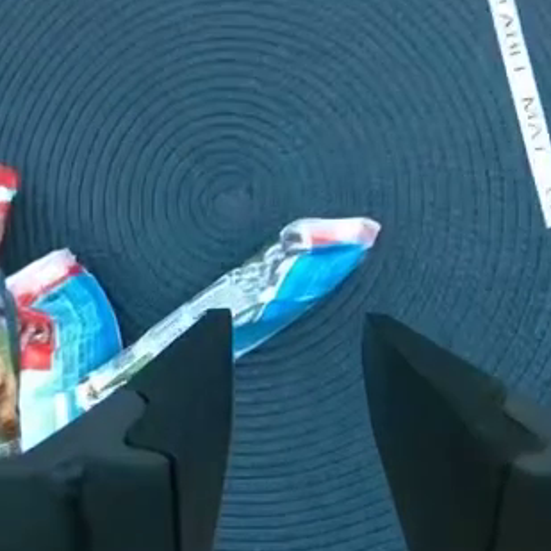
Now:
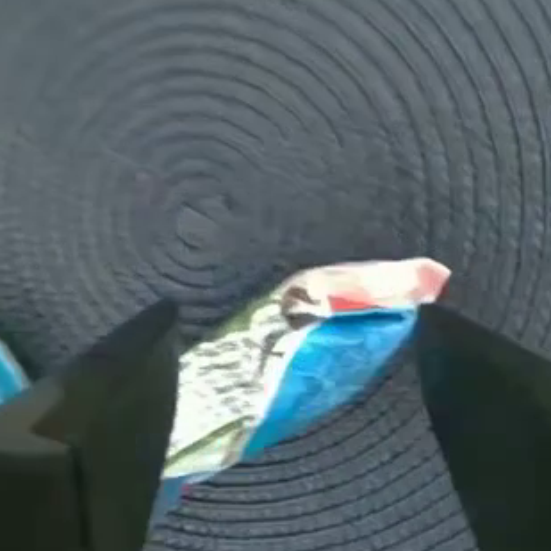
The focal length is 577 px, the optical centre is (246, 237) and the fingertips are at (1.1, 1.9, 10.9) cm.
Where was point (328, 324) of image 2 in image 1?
[308, 254]
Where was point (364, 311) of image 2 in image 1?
[330, 244]
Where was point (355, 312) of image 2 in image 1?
[325, 245]
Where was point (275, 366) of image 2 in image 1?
[277, 278]
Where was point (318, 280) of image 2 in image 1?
[303, 226]
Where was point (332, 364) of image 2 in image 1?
[313, 275]
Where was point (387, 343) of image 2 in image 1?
[346, 263]
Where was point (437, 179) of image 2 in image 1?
[373, 180]
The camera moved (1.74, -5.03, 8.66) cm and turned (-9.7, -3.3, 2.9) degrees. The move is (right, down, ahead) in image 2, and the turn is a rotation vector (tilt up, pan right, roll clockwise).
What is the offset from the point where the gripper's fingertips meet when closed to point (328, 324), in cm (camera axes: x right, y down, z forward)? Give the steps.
Same point in image 1: (308, 254)
Lens distortion: small
With the camera's turn undone = (308, 254) rotated by (9.7, 3.3, -2.9) degrees = (341, 151)
Disparity in y = 151 - 324 = -173 px
Pixels from centre = 151 - 237 = -86 px
Depth = (focal length * move down - pixels from centre * move ahead) / disparity = (577 * (-5.03) - (-86) * 8.66) / (-173) = (-2902.31 - (-744.76)) / (-173) = -2157.55 / (-173) = 12.5 cm
Right of the camera = (x - centre x) * depth / focal length = (328 - 246) * 12.5 / 577 = 1.8 cm
Down from the camera = (y - centre y) * depth / focal length = (324 - 237) * 12.5 / 577 = 1.9 cm
From the fingertips = (right, down, depth) - fingertips = (1.8, 1.9, 12.5) - (1.1, 1.9, 10.9) = (0.7, 0.0, 1.6) cm
Is that point where the fingertips would close? maybe
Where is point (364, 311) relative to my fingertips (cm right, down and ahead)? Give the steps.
Same point in image 1: (330, 244)
Lens distortion: small
With the camera's turn undone = (330, 244) rotated by (9.7, 3.3, -2.9) degrees = (363, 140)
Disparity in y = 140 - 311 = -171 px
Pixels from centre = 140 - 237 = -97 px
Depth = (focal length * move down - pixels from centre * move ahead) / disparity = (577 * (-5.03) - (-97) * 8.66) / (-171) = (-2902.31 - (-840.02)) / (-171) = -2062.29 / (-171) = 12.1 cm
Right of the camera = (x - centre x) * depth / focal length = (364 - 246) * 12.1 / 577 = 2.5 cm
Down from the camera = (y - centre y) * depth / focal length = (311 - 237) * 12.1 / 577 = 1.6 cm
From the fingertips = (right, down, depth) - fingertips = (2.5, 1.6, 12.1) - (1.1, 1.9, 10.9) = (1.4, -0.3, 1.2) cm
Is that point where the fingertips would close? maybe
